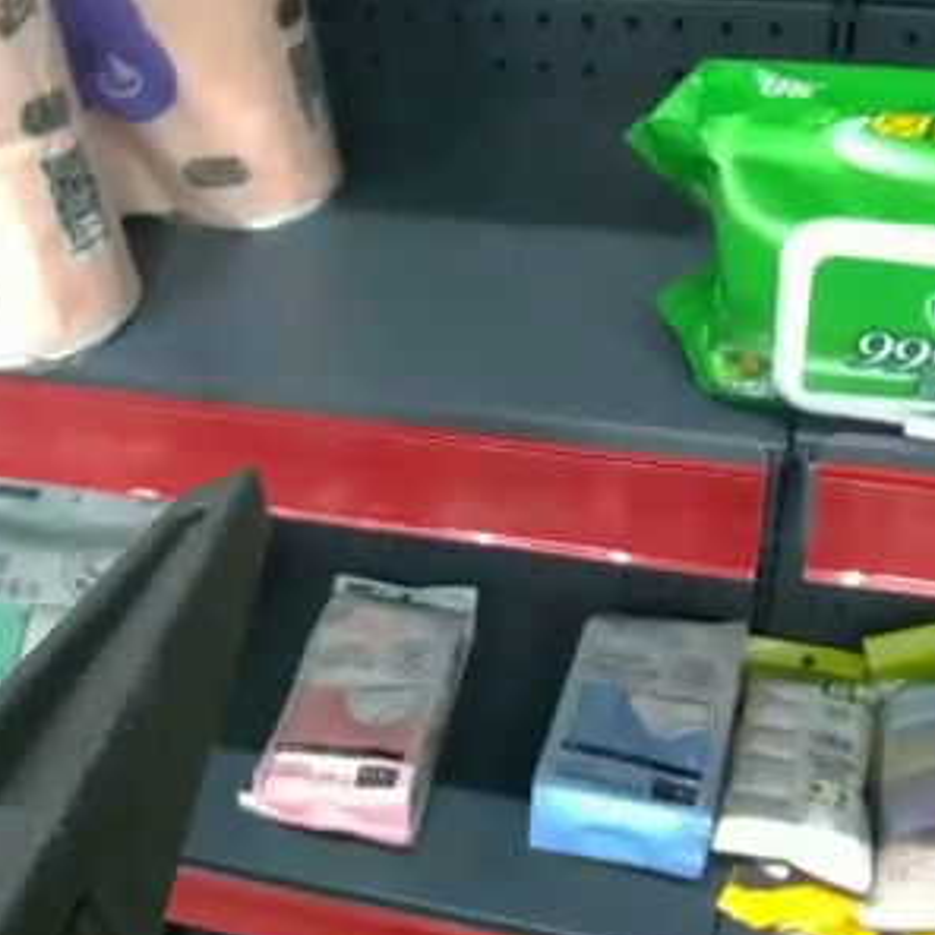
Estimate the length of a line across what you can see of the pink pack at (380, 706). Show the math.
Actual size ≈ 11.7 cm
Edges: (293, 681), (442, 724)
Size in the image = sqrt((442 - 293)^2 + (724 - 681)^2) = 155 px
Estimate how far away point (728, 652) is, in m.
0.76
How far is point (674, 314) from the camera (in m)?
0.39
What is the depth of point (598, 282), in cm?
43.6
